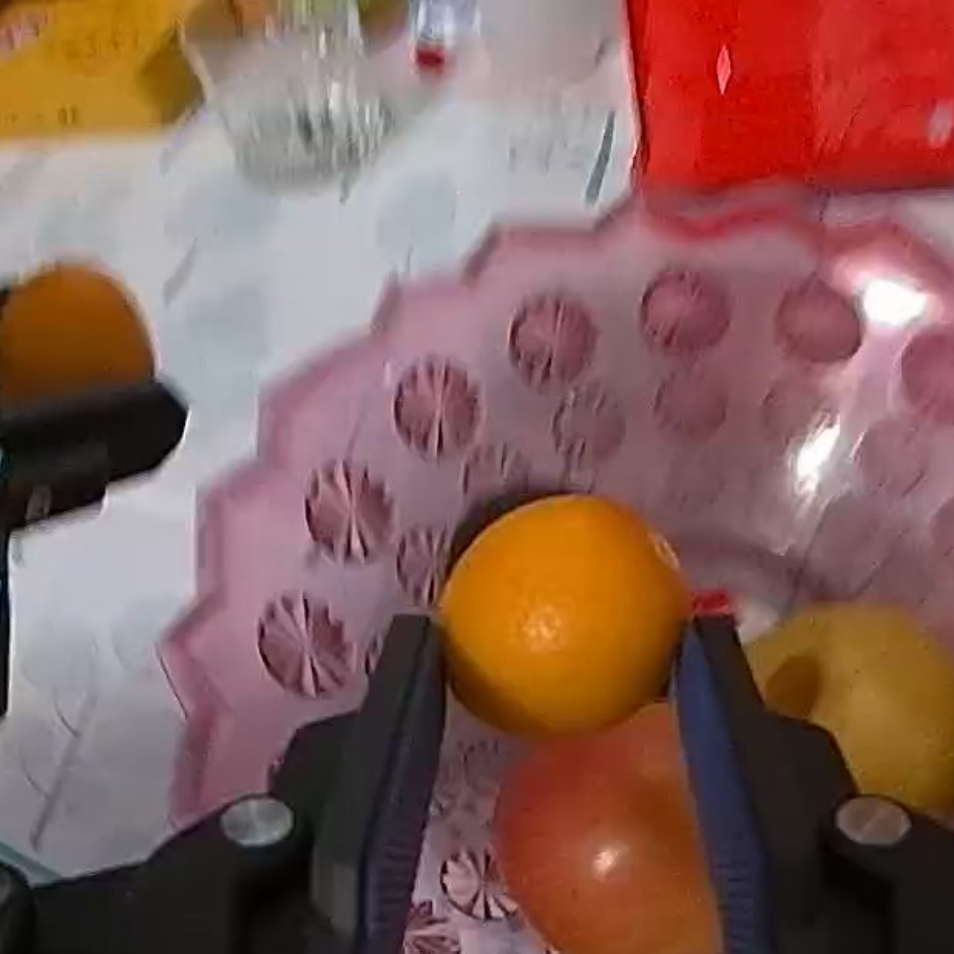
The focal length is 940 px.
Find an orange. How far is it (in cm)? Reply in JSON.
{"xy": [559, 612], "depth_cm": 11.4}
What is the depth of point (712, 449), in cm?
30.3
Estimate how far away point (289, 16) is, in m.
0.476
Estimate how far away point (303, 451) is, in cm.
26.5
